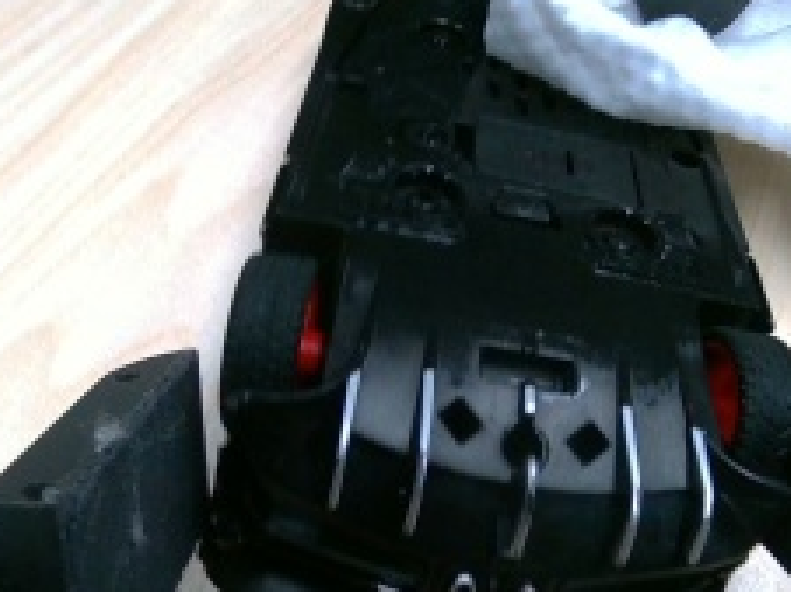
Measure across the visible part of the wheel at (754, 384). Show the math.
Actual size ≈ 1.4 cm
Edges: (754, 334), (754, 467)
Size in the image = 467 − 334 = 133 px
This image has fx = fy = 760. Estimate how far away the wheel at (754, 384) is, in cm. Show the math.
Distance from the camera = focal length × actual size / size in the image = 760 × 1.4 / 133 = 8.0 cm
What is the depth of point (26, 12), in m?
0.179
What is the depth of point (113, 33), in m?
0.176
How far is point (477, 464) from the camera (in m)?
0.070
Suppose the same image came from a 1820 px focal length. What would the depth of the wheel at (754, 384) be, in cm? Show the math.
Distance from the camera = focal length × actual size / size in the image = 1820 × 1.4 / 133 = 19.2 cm
